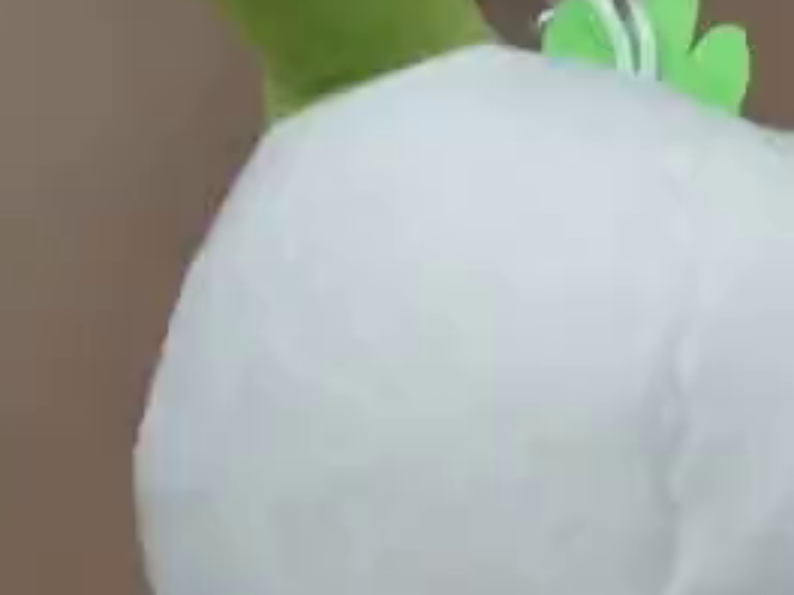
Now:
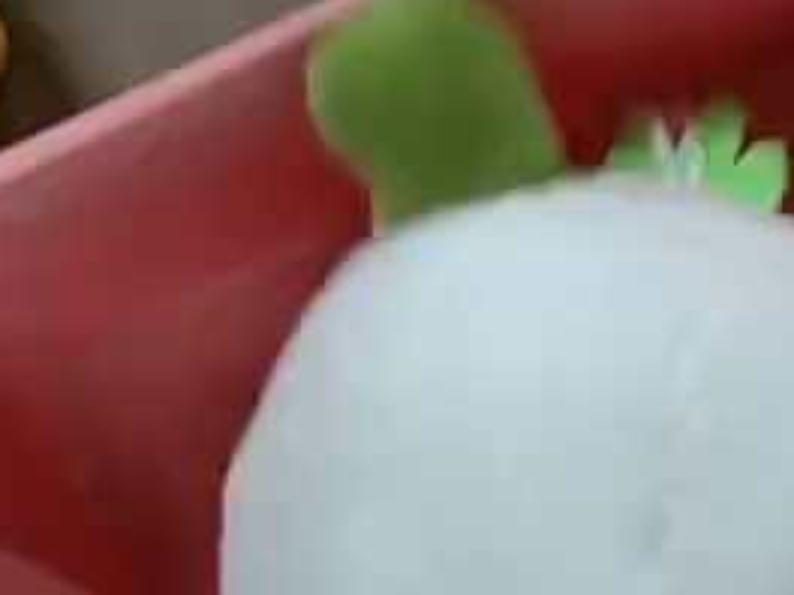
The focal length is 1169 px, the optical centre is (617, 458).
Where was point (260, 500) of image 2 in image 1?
moved
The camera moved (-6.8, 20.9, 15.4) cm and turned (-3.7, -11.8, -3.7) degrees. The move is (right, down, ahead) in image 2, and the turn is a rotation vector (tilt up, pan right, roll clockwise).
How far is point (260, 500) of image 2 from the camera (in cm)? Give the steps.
In image 1: it moved, so can't triangulate
Estimated depth ≈ 14.9 cm
